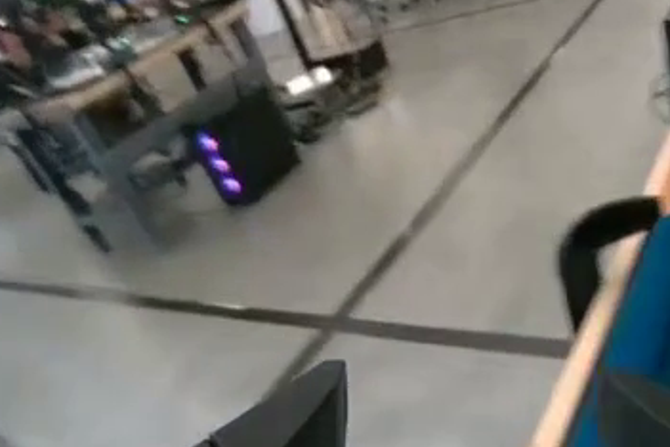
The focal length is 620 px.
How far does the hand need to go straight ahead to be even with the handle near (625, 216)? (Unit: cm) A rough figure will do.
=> 32
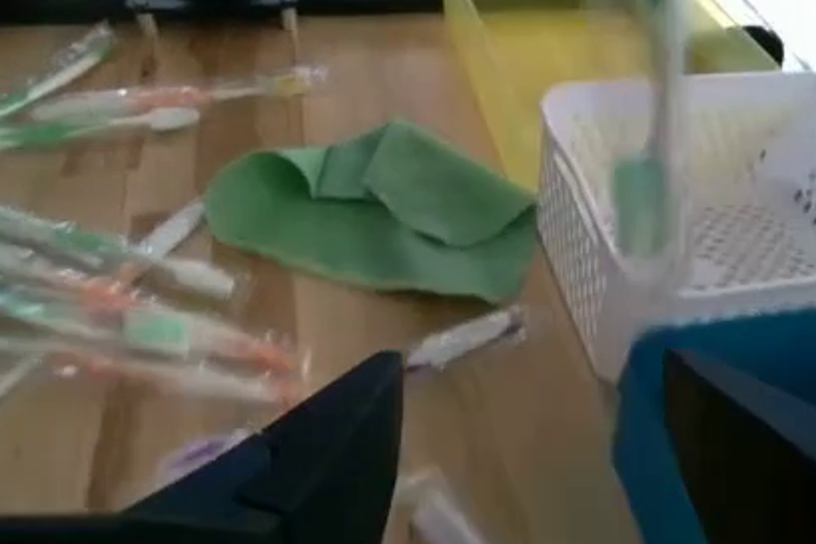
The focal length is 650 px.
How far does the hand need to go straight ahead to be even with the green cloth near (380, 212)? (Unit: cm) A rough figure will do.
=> 27
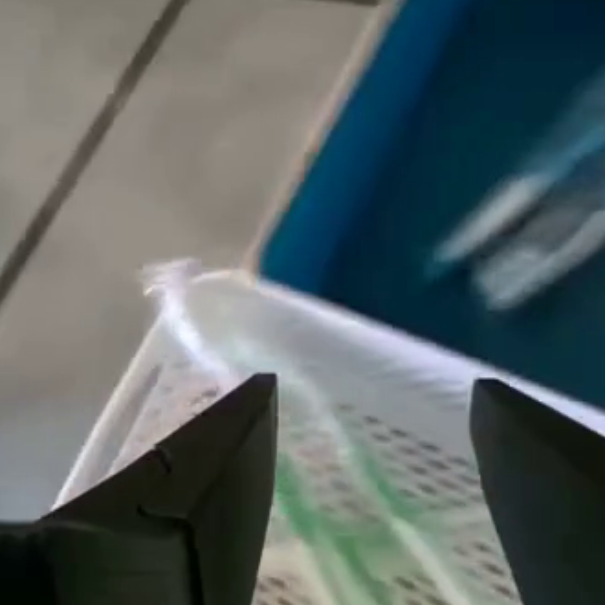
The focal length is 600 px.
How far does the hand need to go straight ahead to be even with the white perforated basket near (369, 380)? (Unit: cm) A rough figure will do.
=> 9
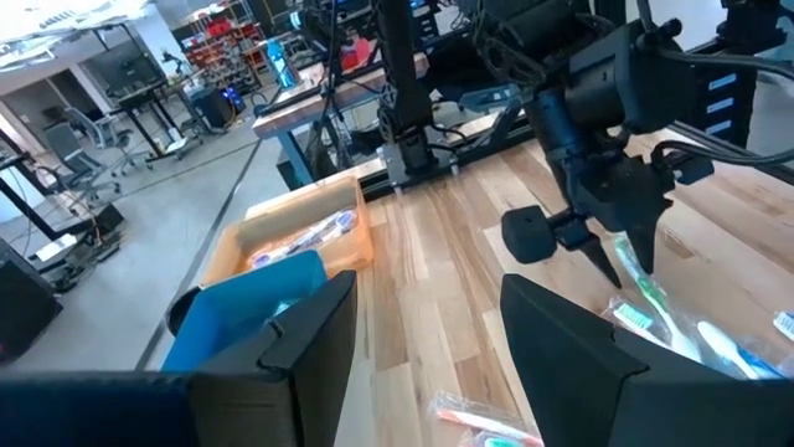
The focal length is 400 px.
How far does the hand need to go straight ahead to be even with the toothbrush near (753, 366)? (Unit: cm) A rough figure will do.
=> 14
